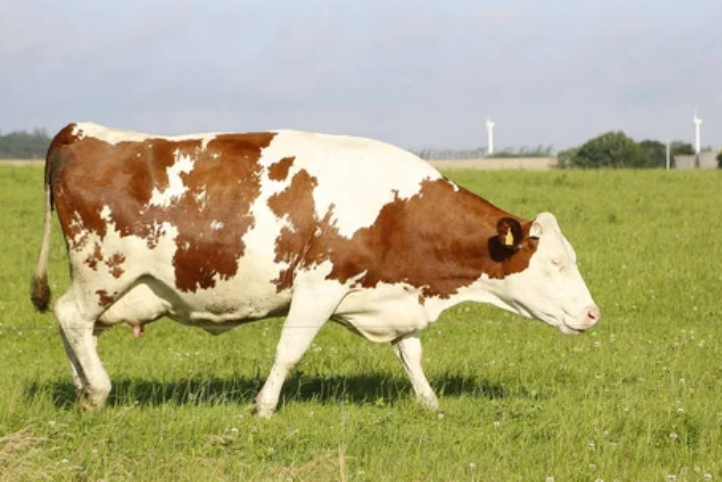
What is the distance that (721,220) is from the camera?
27539mm

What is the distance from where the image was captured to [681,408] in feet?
34.6

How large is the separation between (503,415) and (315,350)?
5.19 metres

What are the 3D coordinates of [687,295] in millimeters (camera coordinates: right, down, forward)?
(4895, 810, 19483)

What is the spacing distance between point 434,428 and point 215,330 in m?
2.58

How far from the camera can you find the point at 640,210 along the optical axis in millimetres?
30222

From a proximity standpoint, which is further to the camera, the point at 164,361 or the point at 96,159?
the point at 164,361

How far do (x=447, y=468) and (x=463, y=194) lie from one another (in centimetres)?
391

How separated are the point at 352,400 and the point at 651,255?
12584 mm

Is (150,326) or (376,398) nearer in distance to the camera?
(376,398)

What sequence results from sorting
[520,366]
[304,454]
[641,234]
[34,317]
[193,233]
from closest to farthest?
1. [304,454]
2. [193,233]
3. [520,366]
4. [34,317]
5. [641,234]

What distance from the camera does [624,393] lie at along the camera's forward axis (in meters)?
11.5

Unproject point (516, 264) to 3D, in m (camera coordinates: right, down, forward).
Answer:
(1.40, 0.21, 11.76)

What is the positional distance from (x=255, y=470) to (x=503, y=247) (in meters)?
4.02

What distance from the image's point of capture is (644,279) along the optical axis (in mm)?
20763

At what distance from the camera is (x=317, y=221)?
11.2 metres

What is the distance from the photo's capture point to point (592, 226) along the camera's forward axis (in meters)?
28.2

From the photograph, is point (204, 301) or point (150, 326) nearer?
point (204, 301)

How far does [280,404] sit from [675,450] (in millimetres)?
3898

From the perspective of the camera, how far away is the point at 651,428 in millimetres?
9895

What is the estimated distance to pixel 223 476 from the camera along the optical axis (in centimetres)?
777

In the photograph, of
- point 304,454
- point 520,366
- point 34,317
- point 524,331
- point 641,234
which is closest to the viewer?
point 304,454

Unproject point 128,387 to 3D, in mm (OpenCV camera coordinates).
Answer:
(-2280, 1433, 12917)
